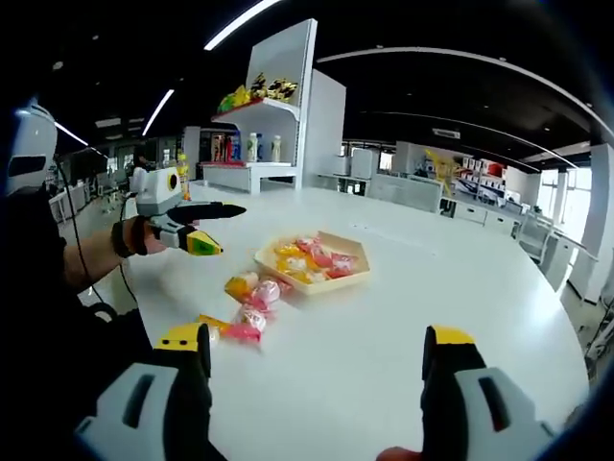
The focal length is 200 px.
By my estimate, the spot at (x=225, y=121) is 129.6 cm from the camera.
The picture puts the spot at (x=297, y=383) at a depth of 15.8 cm.
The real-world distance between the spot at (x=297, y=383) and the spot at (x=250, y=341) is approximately 7.7 cm.
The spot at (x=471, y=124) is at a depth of 333.8 cm.
